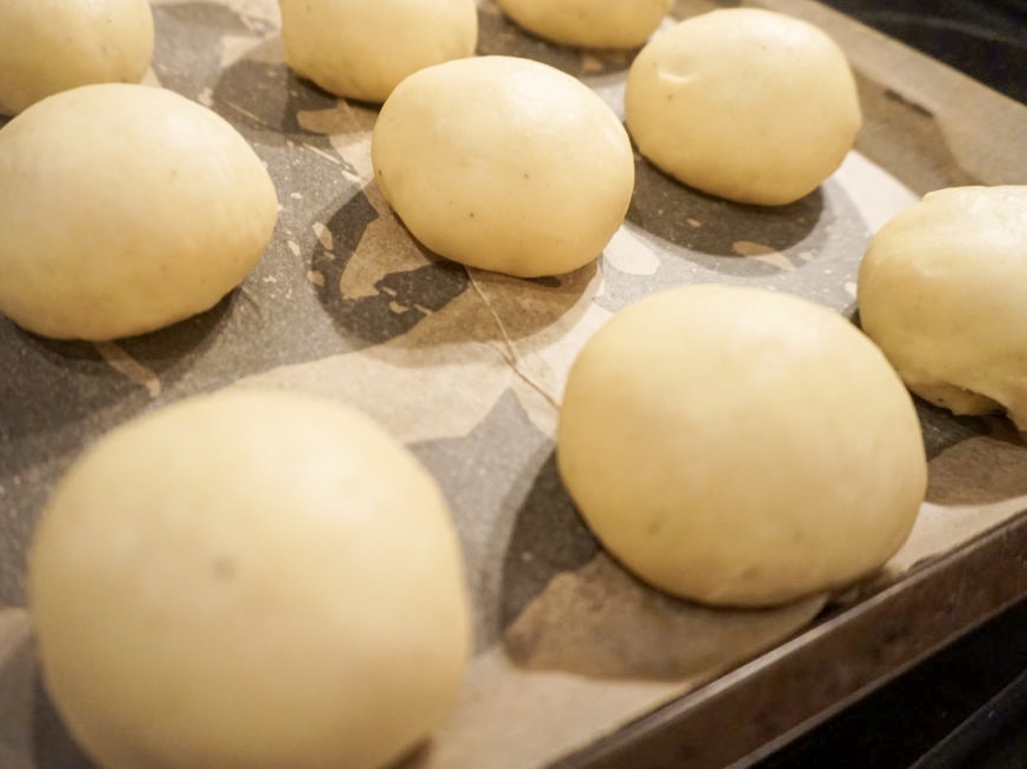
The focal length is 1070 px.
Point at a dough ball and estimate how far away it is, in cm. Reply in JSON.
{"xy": [741, 445], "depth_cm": 19.1}
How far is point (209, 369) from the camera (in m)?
0.234
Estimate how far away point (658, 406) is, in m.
0.196
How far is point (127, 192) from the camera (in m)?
0.217
